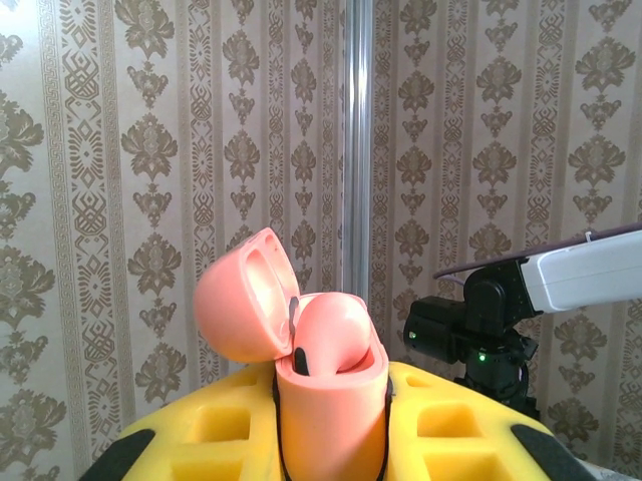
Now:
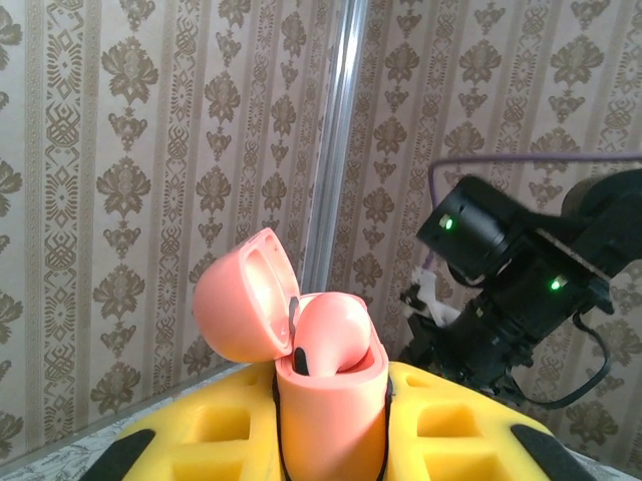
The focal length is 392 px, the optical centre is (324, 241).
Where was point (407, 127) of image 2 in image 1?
[431, 155]
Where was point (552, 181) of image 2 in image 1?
[599, 192]
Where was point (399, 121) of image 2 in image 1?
[422, 150]
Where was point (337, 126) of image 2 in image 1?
[358, 163]
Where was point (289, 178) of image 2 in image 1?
[317, 224]
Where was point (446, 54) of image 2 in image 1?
[462, 77]
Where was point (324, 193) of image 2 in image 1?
[353, 233]
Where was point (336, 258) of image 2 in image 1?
[374, 297]
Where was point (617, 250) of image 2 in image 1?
moved
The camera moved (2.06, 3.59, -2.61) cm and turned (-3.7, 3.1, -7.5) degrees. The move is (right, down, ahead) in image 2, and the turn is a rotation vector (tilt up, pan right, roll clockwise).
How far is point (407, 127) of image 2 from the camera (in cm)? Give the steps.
Match in image 1: (431, 155)
Lens distortion: small
Without the rotation = (431, 155) rotated by (3.7, -3.1, 7.5) degrees = (422, 143)
Shift in y = 143 − 127 = 16 px
Pixels from centre = 143 − 241 = -98 px
Depth = (focal length × move down − pixels from centre × move ahead) / shift = (392 × 3.59 − (-98) × (-2.61)) / 16 = (1407.28 − 255.78) / 16 = 1151.5 / 16 = 72.0 cm
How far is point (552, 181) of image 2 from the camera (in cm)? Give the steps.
Match in image 1: (599, 192)
Lens distortion: small
Without the rotation = (599, 192) rotated by (3.7, -3.1, 7.5) degrees = (576, 202)
Shift in x = 576 − 552 = 24 px
Pixels from centre = 576 − 324 = 252 px
Depth = (focal length × move right − pixels from centre × move ahead) / shift = (392 × 2.06 − 252 × (-2.61)) / 24 = (807.52 − (-657.72)) / 24 = 1465.24 / 24 = 61.1 cm
